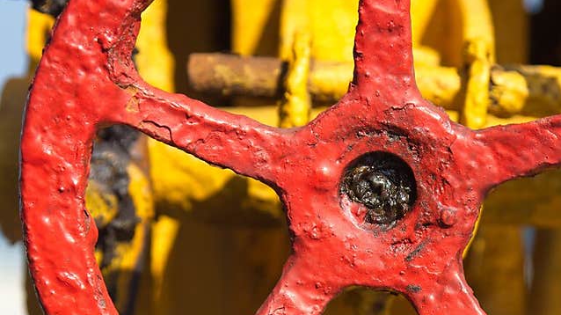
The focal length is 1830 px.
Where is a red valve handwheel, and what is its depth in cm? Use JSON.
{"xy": [364, 129], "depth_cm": 63.2}
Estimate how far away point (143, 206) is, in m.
0.763
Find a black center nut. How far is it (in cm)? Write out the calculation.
Position in the image: (381, 186)
Edges: (353, 161), (406, 214)
Span in the image = √((406 − 353)² + (214 − 161)²) = 75 px
True span ≈ 2.6 cm
Distance = focal length × true span ÷ span in the image = 1830 × 2.6 ÷ 75 = 63.4 cm
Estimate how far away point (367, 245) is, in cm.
64.1
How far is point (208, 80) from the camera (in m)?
0.761
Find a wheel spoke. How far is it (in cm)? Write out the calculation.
Position in the image: (200, 130)
Edges: (105, 93), (284, 159)
Span in the image = √((284 − 105)² + (159 − 93)²) = 191 px
True span ≈ 6.7 cm
Distance = focal length × true span ÷ span in the image = 1830 × 6.7 ÷ 191 = 64.2 cm
